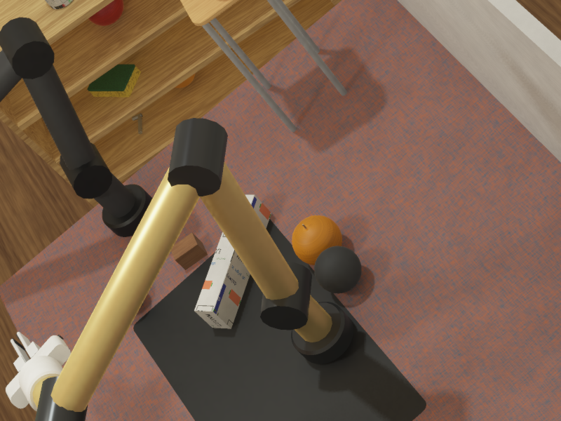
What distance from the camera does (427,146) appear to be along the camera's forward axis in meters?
2.339

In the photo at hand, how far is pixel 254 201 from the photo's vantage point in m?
2.382

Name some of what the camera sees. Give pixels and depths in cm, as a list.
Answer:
- ball (337,269): 221.7 cm

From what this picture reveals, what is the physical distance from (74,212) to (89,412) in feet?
4.861

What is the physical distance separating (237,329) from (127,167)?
3.677ft

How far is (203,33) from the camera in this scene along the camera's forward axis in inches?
129.60

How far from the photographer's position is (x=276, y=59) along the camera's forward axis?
260.2 cm

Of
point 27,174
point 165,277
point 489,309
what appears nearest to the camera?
point 489,309

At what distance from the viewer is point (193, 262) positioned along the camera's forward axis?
2.440 metres

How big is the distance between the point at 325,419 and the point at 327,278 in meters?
0.197

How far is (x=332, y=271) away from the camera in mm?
2219

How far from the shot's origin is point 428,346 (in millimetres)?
2145

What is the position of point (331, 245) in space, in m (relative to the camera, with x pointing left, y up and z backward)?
(-0.072, -0.049, -2.271)

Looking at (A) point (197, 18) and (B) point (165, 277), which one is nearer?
(A) point (197, 18)

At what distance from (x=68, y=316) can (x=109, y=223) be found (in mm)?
160

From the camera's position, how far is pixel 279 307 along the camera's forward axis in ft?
6.922

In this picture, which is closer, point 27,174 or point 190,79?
point 190,79

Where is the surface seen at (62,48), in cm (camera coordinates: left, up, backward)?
(44.5, 33.2, -327.5)
